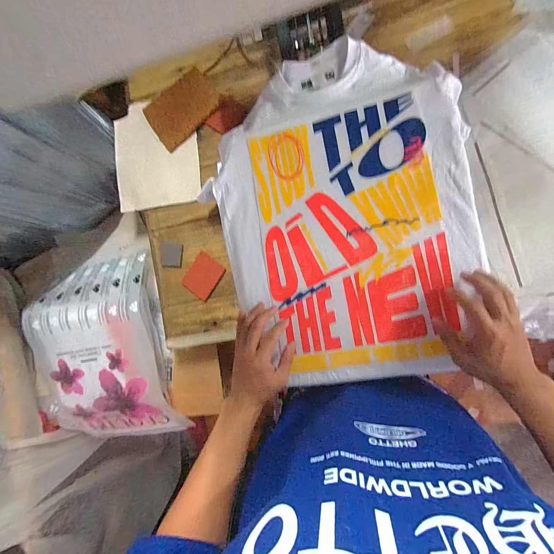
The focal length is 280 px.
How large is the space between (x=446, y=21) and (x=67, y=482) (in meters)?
1.538

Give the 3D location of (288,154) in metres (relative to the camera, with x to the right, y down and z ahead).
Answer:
(0.020, -0.213, 0.479)

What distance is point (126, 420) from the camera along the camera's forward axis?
2.533ft

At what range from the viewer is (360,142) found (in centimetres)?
45.7

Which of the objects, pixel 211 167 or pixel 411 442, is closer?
pixel 411 442

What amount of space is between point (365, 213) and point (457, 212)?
0.447 ft

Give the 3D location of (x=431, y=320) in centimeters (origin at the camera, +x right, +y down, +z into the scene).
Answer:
(24.0, 6.7, 42.8)

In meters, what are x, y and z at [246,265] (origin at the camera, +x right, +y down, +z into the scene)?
(-0.055, -0.021, 0.493)

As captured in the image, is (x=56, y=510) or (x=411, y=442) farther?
(x=56, y=510)

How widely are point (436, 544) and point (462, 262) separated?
1.181 feet

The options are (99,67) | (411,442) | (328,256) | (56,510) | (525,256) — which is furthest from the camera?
(56,510)

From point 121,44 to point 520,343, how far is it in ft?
3.454

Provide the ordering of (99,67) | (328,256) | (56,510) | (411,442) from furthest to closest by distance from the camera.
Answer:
(56,510)
(99,67)
(328,256)
(411,442)

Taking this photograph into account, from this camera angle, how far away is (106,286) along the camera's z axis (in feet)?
2.264

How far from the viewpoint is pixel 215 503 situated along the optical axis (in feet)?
1.163

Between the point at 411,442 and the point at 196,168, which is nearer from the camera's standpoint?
the point at 411,442

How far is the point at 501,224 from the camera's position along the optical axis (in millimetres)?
534

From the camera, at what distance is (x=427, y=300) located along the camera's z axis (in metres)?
0.431

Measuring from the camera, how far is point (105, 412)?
2.504 feet

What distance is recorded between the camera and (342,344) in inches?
17.97

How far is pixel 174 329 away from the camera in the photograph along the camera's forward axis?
26.32 inches

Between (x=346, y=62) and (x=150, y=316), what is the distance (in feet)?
2.348

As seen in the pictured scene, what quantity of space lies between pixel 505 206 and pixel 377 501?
56.9 cm
